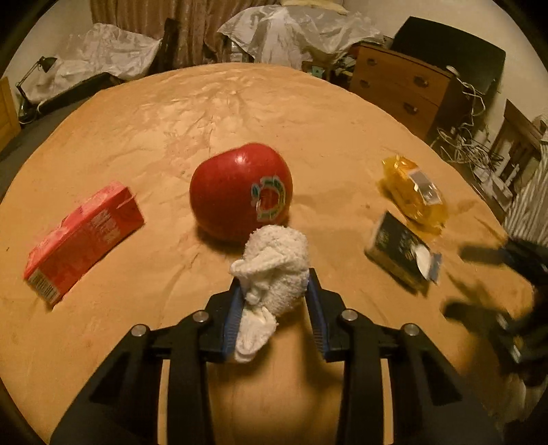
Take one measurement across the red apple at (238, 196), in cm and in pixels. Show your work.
Physical size: about 7.4 cm
Opposite edges: (197, 223), (287, 166)
Apparent size = sqrt((287 - 197)^2 + (223 - 166)^2) = 107 px
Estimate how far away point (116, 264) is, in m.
0.130
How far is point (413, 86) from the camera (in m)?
0.779
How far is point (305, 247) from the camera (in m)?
0.107
